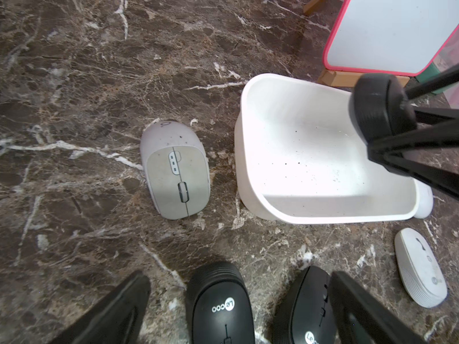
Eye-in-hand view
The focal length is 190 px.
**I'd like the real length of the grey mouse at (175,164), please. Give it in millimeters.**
99mm

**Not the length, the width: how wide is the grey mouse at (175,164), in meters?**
0.060m

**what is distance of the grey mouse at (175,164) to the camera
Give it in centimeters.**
18.6cm

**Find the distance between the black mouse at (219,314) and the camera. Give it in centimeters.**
16.4cm

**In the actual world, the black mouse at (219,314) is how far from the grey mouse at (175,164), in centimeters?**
13.1cm

